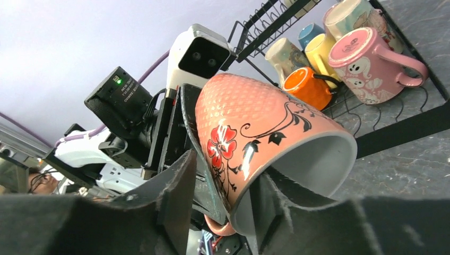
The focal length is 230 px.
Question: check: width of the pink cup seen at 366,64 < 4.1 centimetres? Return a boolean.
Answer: false

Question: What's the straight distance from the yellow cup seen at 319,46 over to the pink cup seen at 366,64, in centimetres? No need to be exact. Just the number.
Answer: 15

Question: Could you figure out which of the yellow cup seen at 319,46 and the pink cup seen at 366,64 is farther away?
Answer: yellow cup

